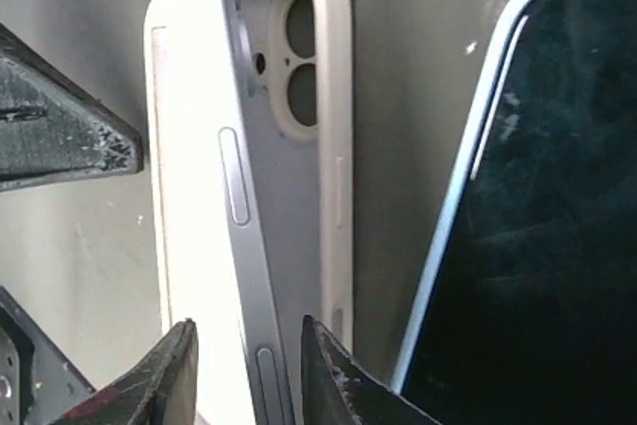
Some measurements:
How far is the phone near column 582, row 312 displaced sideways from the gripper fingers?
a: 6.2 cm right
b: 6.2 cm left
a
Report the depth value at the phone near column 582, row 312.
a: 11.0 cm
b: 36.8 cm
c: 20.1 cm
a
